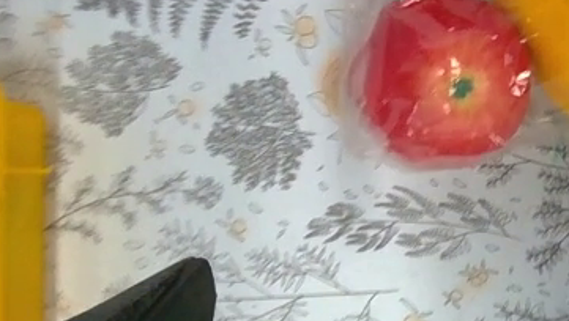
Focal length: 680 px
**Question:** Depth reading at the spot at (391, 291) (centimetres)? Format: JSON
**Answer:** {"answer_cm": 35.2}

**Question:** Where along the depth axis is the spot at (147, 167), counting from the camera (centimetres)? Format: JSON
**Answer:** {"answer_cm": 40.0}

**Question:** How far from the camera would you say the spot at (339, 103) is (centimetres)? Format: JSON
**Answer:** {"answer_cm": 36.4}

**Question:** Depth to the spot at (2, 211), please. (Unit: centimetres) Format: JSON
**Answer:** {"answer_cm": 36.8}

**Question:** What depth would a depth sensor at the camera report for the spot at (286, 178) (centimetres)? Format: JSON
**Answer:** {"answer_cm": 37.2}

